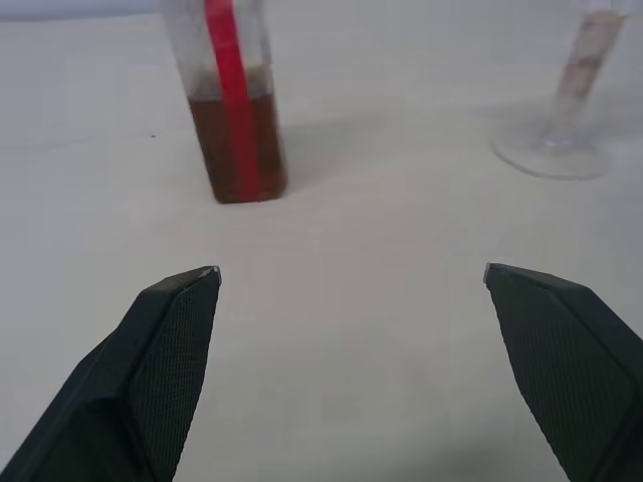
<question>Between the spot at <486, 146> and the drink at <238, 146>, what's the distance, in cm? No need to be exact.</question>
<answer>Looks like 16 centimeters.</answer>
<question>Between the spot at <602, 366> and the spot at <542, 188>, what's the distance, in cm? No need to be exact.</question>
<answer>Looks like 18 centimeters.</answer>
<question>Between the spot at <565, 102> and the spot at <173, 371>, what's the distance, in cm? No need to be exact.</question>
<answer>Looks like 28 centimeters.</answer>
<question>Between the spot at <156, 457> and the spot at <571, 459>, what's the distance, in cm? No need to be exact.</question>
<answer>Looks like 7 centimeters.</answer>
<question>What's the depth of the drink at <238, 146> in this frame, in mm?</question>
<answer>Somewhere near 199 millimeters.</answer>
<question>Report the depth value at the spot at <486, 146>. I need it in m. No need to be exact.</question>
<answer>0.25 meters or so.</answer>
